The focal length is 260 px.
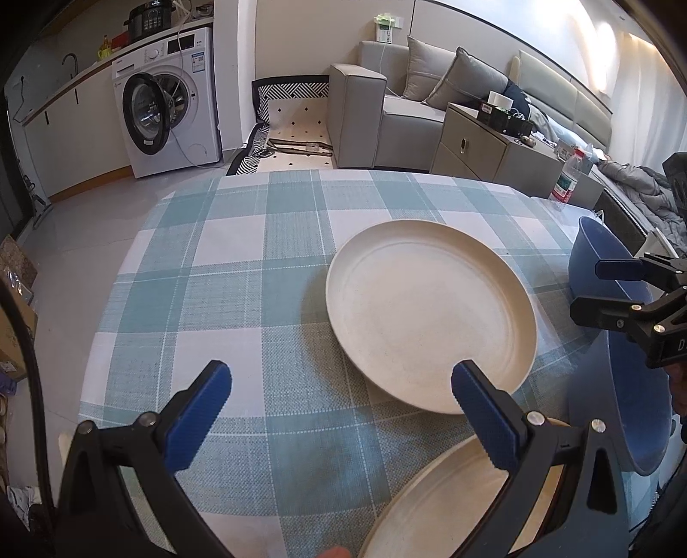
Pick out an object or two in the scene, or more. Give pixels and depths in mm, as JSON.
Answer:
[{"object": "grey sofa", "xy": [399, 102], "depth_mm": 1194}, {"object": "washing machine", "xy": [168, 111], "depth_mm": 799}, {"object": "checked table", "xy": [222, 265], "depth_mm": 241}]

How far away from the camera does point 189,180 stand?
118.4 centimetres

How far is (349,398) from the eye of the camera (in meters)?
0.17

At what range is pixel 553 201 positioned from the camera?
619 mm

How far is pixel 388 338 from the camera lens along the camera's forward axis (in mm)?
207

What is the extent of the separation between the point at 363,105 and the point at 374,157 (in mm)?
293

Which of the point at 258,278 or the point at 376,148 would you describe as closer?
the point at 258,278

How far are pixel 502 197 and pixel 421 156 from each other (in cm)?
97.1

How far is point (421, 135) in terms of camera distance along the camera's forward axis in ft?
3.64

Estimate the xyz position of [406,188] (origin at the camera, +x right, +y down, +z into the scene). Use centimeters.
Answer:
(9.5, -14.2, 36.2)

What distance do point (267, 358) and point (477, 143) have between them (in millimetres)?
924

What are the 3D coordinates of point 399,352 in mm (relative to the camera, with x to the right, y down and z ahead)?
(46, 53, 199)

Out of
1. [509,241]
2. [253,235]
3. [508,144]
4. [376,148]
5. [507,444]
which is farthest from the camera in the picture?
[376,148]

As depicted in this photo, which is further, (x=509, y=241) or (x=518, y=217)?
(x=518, y=217)

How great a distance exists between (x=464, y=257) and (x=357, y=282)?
0.12 m

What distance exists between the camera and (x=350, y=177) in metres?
0.37

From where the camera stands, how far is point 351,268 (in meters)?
0.23

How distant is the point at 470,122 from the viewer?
0.72 metres
